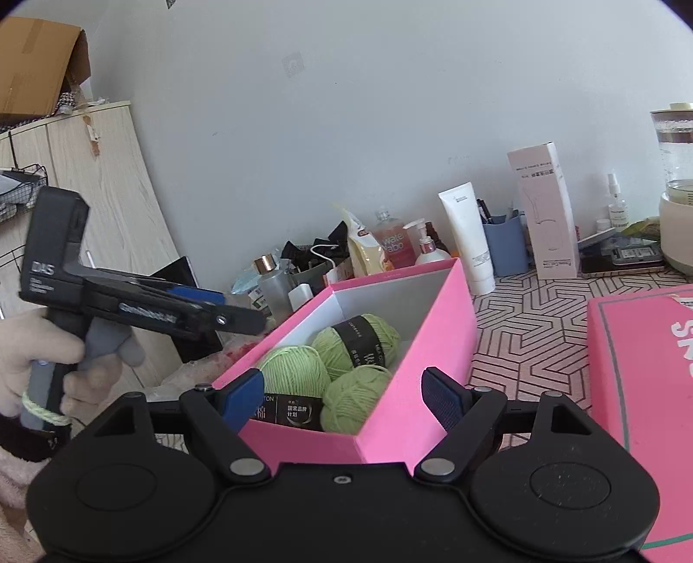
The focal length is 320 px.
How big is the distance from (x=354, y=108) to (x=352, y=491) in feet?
2.27

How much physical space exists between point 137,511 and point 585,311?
45.5cm

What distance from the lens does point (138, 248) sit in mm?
972

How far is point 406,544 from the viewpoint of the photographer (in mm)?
37

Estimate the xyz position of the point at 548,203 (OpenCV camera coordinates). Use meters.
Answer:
(0.303, -0.145, 0.390)

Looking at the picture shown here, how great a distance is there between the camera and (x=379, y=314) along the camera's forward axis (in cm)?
46.3

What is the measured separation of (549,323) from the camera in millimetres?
348

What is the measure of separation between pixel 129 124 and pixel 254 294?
0.98 m

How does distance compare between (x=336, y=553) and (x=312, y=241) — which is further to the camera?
(x=312, y=241)

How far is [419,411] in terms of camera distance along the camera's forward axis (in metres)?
0.22

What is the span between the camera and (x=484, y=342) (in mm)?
377

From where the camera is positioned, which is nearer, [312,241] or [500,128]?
[500,128]

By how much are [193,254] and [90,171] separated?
0.53 metres

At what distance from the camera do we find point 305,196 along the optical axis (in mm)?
748

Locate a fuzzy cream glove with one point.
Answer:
[16, 485]

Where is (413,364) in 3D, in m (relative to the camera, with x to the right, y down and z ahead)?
(0.050, 0.044, 0.220)

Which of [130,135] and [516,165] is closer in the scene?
[516,165]

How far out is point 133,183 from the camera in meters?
0.95
